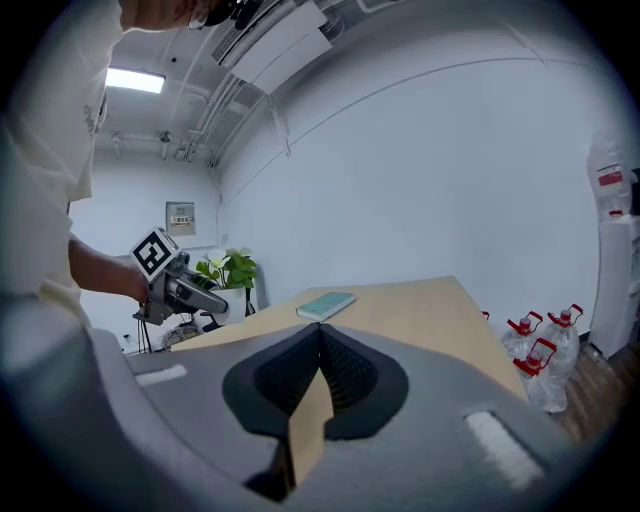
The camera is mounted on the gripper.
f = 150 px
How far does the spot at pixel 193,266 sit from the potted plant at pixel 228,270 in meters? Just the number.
2.36

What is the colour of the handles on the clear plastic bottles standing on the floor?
Red

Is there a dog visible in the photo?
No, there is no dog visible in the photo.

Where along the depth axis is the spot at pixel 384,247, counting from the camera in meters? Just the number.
0.90

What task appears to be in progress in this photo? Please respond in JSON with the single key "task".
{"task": "handling an item on a table with hand-held grippers"}

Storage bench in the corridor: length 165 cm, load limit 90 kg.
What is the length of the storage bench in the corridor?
165 cm

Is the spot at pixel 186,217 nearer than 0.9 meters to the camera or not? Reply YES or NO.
NO

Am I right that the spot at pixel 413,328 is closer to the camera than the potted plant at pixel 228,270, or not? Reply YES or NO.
NO

